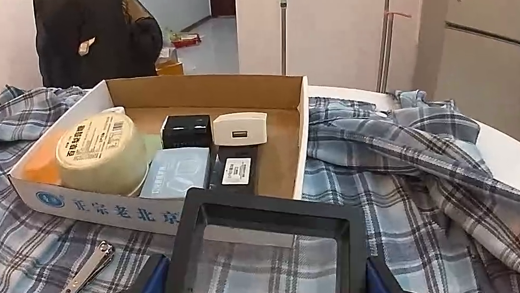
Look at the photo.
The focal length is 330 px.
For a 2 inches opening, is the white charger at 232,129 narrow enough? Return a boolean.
True
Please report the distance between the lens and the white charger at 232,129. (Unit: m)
Approximately 0.269 meters
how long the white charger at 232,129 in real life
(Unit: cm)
Approximately 4.5 centimeters
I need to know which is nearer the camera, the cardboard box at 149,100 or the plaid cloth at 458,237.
The plaid cloth
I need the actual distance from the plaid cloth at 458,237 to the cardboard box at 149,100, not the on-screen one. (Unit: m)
Approximately 0.340 meters
